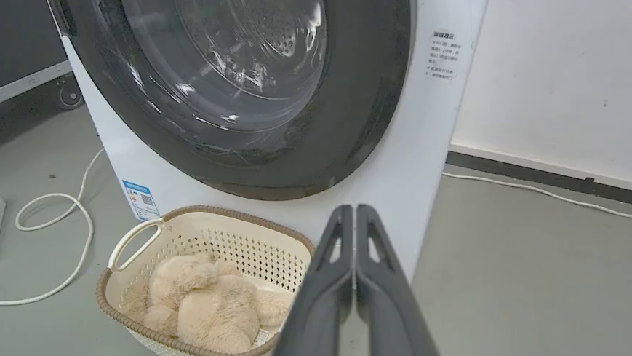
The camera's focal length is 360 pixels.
How far does the surface at (x=590, y=84) lie from the point of view of this shot? -> About 0.778 meters
what depth is the surface at (x=294, y=127) at -> About 0.473 meters
Tell me if the surface at (x=18, y=335) is beyond 1 meter from the camera. (yes/no) -> No
which one closer to camera, the surface at (x=61, y=274) or the surface at (x=347, y=35)? -> The surface at (x=347, y=35)
Camera-wise, the surface at (x=151, y=8) or the surface at (x=572, y=207), which is closer? -> The surface at (x=151, y=8)
Measure how far the surface at (x=61, y=274) and the surface at (x=18, y=335) are from each other. -> About 0.132 meters
Not the pixel distance, the real one: how far is the surface at (x=590, y=84) from the surface at (x=572, y=207)? -> About 0.311 meters
What is the Euclidean distance between the surface at (x=347, y=35) and the surface at (x=294, y=127)? -> About 0.143 meters
